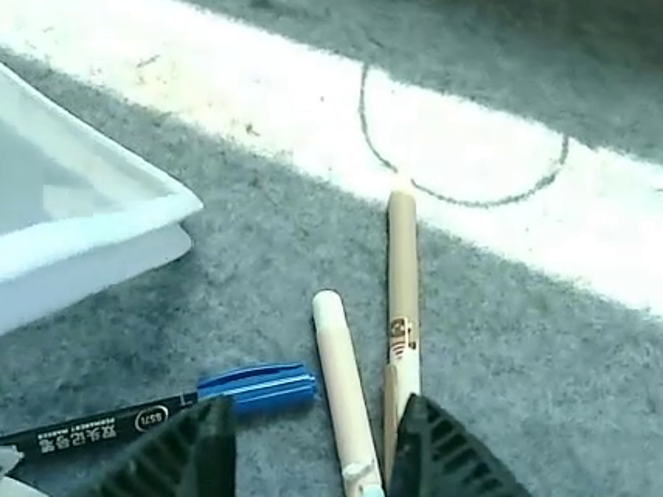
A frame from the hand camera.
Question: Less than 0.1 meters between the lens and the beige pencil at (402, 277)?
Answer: no

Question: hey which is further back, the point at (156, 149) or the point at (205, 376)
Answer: the point at (156, 149)

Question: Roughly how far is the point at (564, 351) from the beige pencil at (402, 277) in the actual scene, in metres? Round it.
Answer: 0.07 meters

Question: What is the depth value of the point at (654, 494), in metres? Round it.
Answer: 0.24 meters

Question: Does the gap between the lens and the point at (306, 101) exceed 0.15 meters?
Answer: yes

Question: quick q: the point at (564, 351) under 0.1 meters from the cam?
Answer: no

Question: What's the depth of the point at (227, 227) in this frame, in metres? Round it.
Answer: 0.27 meters

